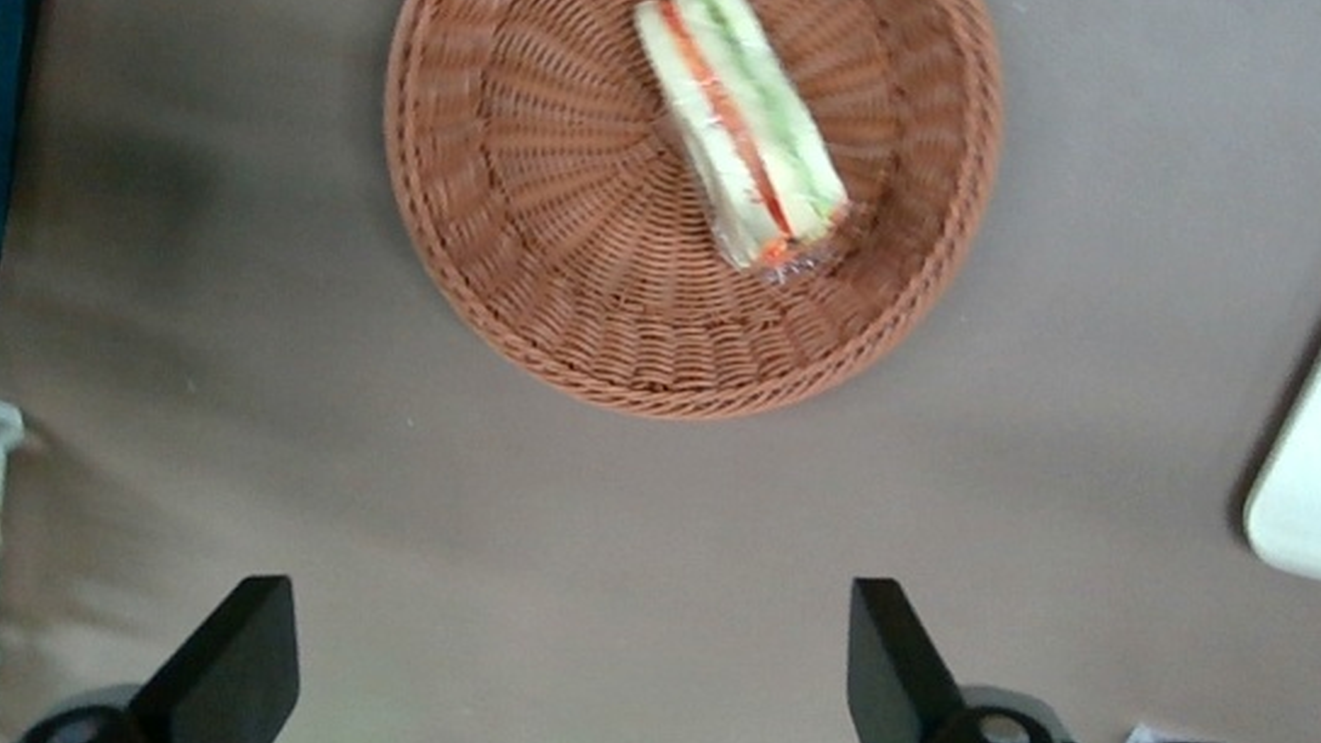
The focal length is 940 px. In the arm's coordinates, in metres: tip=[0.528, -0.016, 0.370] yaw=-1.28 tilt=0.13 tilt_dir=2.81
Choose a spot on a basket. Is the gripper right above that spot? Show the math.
Basket: pixel (537, 168)
Going straight down, the gripper lands at: (672, 210)
Offset right in the image ≈ -0.072 m
Offset up in the image ≈ 0.022 m
Image right, in the arm's axes = (cos(yaw), sin(yaw)) = (cos(-1.28), sin(-1.28)) = (0.287, -0.958)
Image up, in the arm's axes = (-sin(yaw), cos(yaw)) = (0.958, 0.287)
Move = offset right × image right + offset up × image up = -0.072 × (0.287, -0.958) + 0.022 × (0.958, 0.287) = (0.000, 0.075) m
New position = tip + move = (0.528, -0.016) + (0.000, 0.075) = (0.528, 0.059) m
Length of the move = √(0.000² + 0.075²) = 0.075 m
Lined up (within 0.02 m)? 0.075 ≥ 0.02, so no
